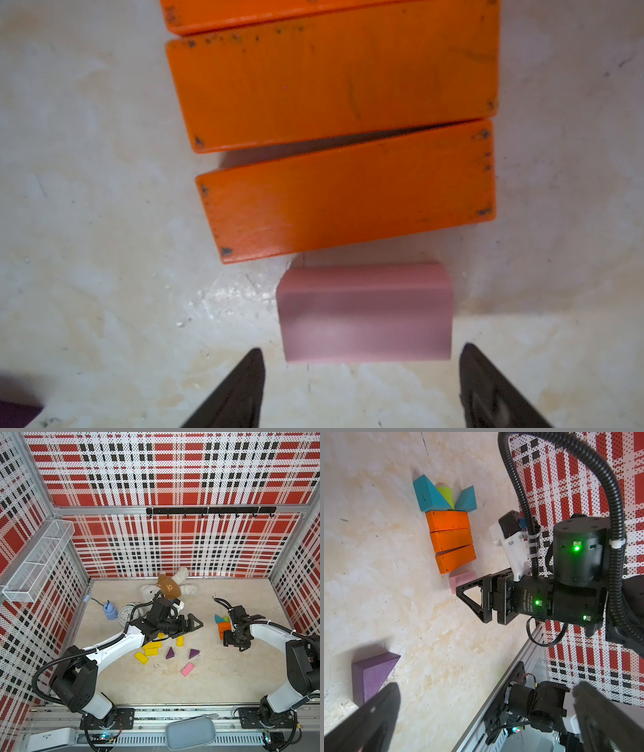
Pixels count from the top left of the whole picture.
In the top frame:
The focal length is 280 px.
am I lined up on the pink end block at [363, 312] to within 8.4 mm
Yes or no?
no
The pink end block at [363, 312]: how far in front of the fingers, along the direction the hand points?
6 mm
